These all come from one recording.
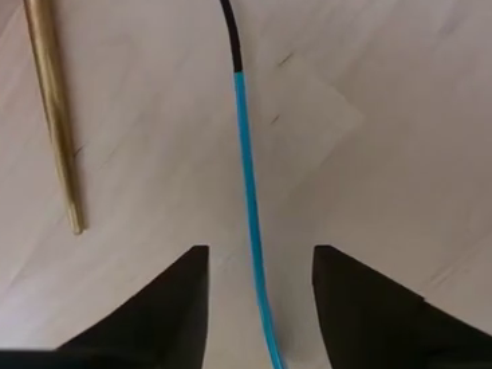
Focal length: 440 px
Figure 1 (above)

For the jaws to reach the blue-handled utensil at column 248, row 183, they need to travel 0.1 inches left, 0.5 inches up and 0.9 inches forward.
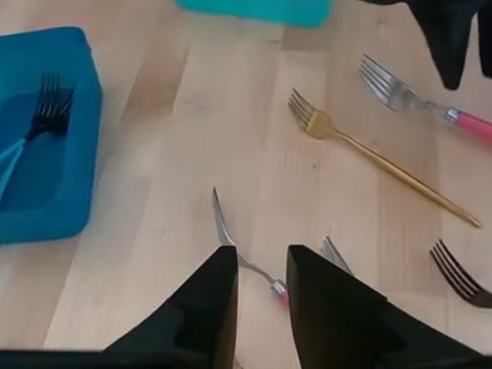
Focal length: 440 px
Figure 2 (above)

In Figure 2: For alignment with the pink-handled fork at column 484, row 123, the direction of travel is right.
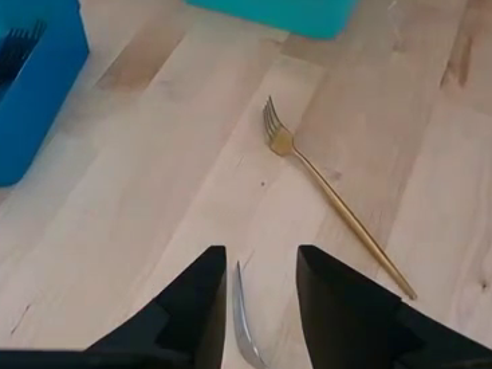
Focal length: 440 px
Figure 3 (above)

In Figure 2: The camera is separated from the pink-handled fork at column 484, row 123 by 13.8 inches.
